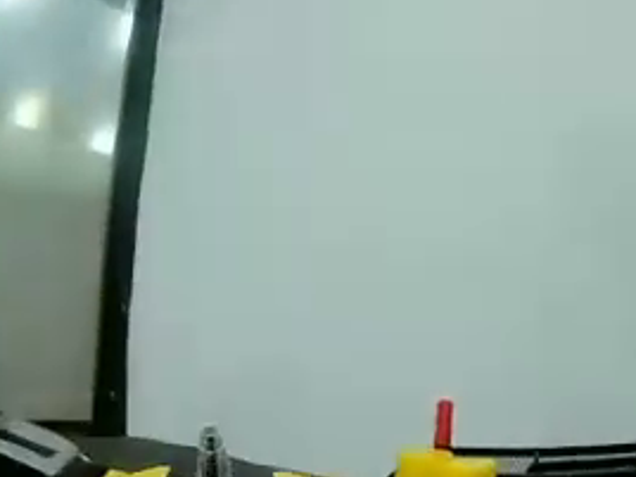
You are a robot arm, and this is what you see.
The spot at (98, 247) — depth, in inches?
36.9in
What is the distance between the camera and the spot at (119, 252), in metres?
0.949m
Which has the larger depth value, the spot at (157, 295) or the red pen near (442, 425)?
the spot at (157, 295)
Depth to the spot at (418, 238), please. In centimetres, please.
62.0cm
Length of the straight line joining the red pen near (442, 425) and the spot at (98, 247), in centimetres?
85.5cm
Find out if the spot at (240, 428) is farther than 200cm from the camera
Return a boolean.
false
